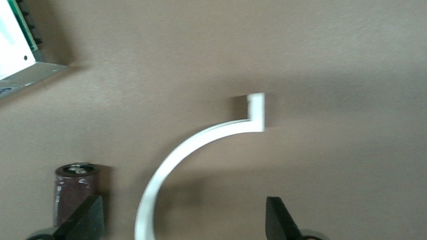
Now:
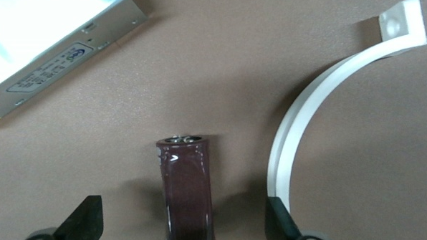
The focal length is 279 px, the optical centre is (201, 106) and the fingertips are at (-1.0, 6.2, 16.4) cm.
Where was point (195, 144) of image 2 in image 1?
[84, 176]
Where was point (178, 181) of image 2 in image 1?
[64, 203]
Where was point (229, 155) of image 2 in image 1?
[119, 183]
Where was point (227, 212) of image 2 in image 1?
[110, 225]
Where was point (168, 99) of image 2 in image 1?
[77, 132]
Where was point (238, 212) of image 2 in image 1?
[117, 227]
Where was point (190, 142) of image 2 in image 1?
[81, 174]
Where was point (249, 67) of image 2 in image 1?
[143, 118]
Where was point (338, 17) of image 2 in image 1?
[218, 90]
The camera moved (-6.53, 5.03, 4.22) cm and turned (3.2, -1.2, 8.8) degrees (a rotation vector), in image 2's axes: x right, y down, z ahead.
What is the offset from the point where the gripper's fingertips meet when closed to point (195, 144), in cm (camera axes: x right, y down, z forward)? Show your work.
Same point in image 1: (84, 176)
Lens distortion: small
Corrected for the turn = (84, 176) rotated by (-3.2, 1.2, -8.8) degrees = (102, 209)
Parallax in x = 102 - 195 = -93 px
Pixels from centre = 102 - 201 = -99 px
Depth = (focal length × move right - pixels from centre × move ahead) / parallax = (279 × (-6.53) - (-99) × 4.22) / (-93) = (-1821.87 - (-417.78)) / (-93) = -1404.09 / (-93) = 15.1 cm
Right of the camera = (x - centre x) × depth / focal length = (195 - 201) × 15.1 / 279 = -0.3 cm
Down from the camera = (y - centre y) × depth / focal length = (144 - 106) × 15.1 / 279 = 2.1 cm
Offset = (right, down, depth) - fingertips = (-0.3, 2.1, 15.1) - (-1.0, 6.2, 16.4) = (0.7, -4.1, -1.3) cm
Between the fingers? no
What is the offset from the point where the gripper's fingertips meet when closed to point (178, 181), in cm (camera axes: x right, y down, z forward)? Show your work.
Same point in image 1: (64, 203)
Lens distortion: small
Corrected for the turn = (64, 203) rotated by (-3.2, 1.2, -8.8) degrees = (86, 240)
Parallax in x = 86 - 178 = -92 px
Pixels from centre = 86 - 201 = -115 px
Depth = (focal length × move right - pixels from centre × move ahead) / parallax = (279 × (-6.53) - (-115) × 4.22) / (-92) = (-1821.87 - (-485.3)) / (-92) = -1336.57 / (-92) = 14.5 cm
Right of the camera = (x - centre x) × depth / focal length = (178 - 201) × 14.5 / 279 = -1.2 cm
Down from the camera = (y - centre y) × depth / focal length = (181 - 106) × 14.5 / 279 = 3.9 cm
Offset = (right, down, depth) - fingertips = (-1.2, 3.9, 14.5) - (-1.0, 6.2, 16.4) = (-0.2, -2.3, -1.9) cm
Between the fingers? no
